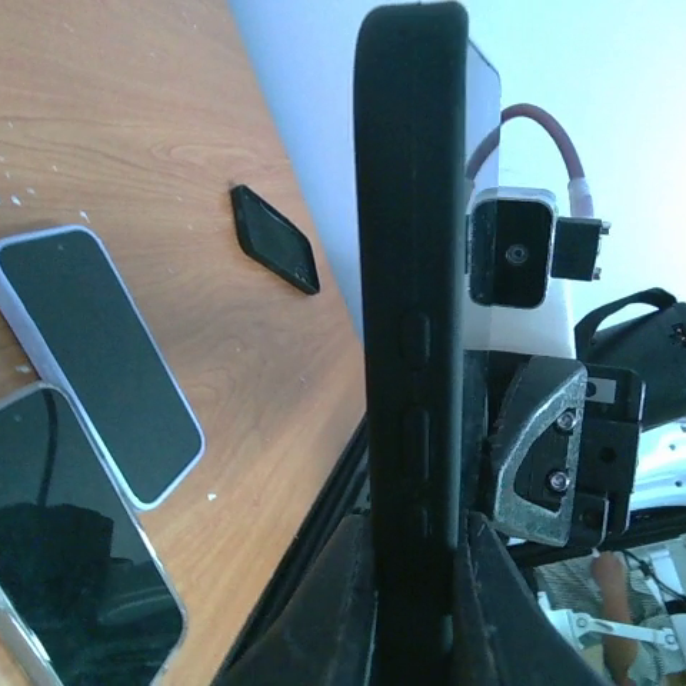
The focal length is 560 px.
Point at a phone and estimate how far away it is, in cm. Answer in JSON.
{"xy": [53, 282], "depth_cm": 27.5}
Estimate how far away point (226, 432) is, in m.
0.40
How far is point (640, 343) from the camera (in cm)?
27.6
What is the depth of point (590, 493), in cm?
21.1
